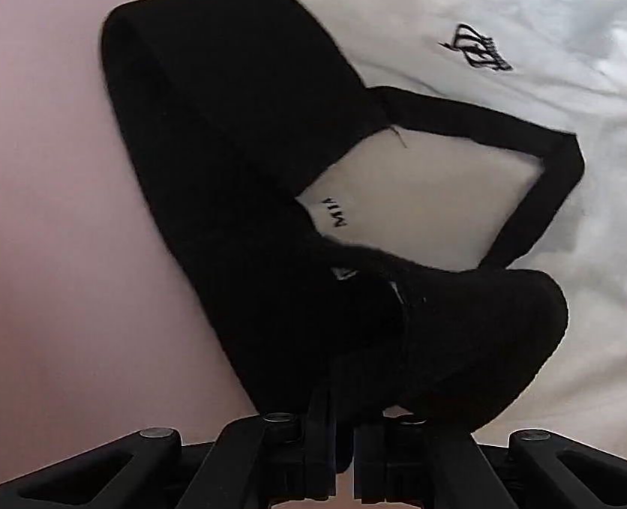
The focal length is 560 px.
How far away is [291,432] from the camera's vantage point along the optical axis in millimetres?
100

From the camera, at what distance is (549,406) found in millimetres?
201

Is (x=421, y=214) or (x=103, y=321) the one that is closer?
(x=103, y=321)

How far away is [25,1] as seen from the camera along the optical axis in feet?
0.699

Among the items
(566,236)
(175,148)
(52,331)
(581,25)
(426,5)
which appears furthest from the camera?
(581,25)

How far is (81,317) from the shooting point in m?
0.166

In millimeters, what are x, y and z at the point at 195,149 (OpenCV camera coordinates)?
(-44, -38, 200)

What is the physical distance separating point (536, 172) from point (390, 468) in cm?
21.1

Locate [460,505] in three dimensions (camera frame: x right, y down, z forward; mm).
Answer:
(20, 34, 68)

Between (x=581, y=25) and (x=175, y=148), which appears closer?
(x=175, y=148)

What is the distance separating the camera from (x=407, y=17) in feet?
0.956

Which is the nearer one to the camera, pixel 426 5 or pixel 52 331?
pixel 52 331

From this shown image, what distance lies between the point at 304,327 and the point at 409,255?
0.061 metres

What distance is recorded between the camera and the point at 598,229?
255 millimetres

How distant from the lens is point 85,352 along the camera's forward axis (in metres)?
0.162

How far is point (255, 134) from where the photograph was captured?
8.19 inches

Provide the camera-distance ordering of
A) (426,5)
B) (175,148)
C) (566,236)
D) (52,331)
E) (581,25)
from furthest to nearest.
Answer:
(581,25) > (426,5) > (566,236) > (175,148) > (52,331)

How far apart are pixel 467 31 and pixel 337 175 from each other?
15.4 cm

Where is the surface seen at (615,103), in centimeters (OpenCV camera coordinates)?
(19.8, -10.1, 32.2)

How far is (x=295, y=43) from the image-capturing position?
0.233 meters

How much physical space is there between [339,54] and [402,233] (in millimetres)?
88

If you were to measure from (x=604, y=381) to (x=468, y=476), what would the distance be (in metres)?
0.171

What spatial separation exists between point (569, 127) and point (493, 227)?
101mm
